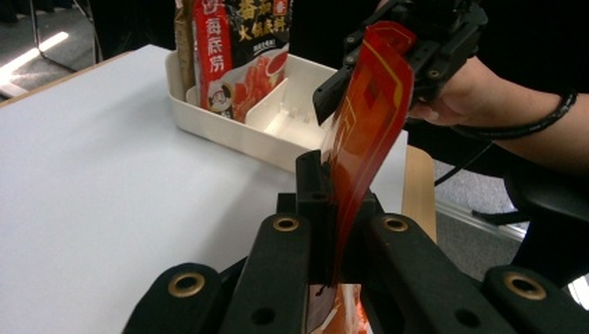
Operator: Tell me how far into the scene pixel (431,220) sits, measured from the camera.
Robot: 15.5 in or so.
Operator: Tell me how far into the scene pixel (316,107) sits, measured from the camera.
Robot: 8.1 in or so.
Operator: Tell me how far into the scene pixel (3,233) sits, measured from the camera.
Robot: 10.1 in or so.
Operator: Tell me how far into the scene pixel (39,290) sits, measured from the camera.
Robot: 9.1 in or so.
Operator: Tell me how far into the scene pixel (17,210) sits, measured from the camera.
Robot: 10.8 in or so.
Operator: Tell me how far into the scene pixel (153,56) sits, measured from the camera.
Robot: 21.2 in or so.
